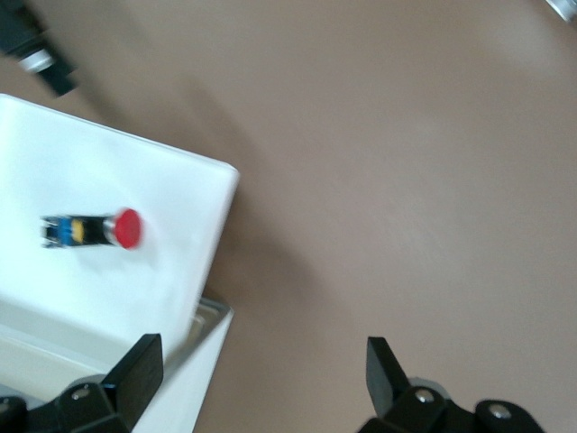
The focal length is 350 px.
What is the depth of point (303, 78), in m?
0.458
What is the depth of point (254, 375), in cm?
48.2
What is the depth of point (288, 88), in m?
0.461
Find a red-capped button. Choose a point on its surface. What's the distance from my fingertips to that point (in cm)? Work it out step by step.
Where the fingertips would meet: at (267, 345), depth ≈ 16.4 cm
Red-capped button: at (127, 230), depth ≈ 32.1 cm
Forward = object depth − fingertip depth = 32.1 − 16.4 = 15.7 cm
Right of the fingertips ≈ -14.0 cm
Down from the fingertips ≈ -4.8 cm
Straight-line distance = √(forward² + right² + down²) = √(15.7² + (-14.0)² + (-4.8)²) = 21.6 cm
